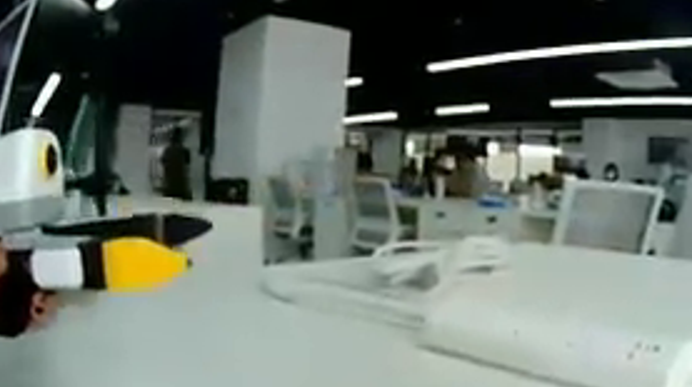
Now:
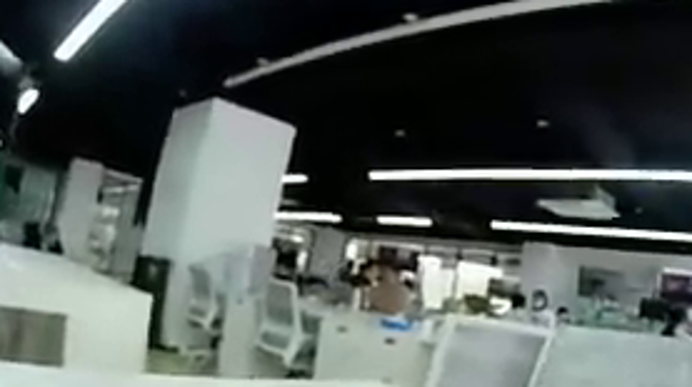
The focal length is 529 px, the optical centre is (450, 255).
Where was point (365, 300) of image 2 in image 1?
[446, 188]
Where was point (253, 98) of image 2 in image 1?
[305, 10]
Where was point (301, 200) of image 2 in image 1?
[359, 103]
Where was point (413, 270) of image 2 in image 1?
[483, 155]
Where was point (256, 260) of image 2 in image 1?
[337, 163]
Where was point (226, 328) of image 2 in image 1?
[316, 233]
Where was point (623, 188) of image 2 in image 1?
[681, 57]
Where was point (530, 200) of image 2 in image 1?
[590, 75]
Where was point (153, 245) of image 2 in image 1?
[225, 168]
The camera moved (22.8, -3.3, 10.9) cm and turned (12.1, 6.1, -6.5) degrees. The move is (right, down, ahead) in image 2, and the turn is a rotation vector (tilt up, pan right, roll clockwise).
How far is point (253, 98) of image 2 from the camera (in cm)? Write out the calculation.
In image 1: (305, 10)
Lens distortion: too large to triangulate
Depth by eye ≈ 495.0 cm
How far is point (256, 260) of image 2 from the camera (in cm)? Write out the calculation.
In image 1: (337, 163)
Lens distortion: too large to triangulate
Depth by eye ≈ 413.8 cm
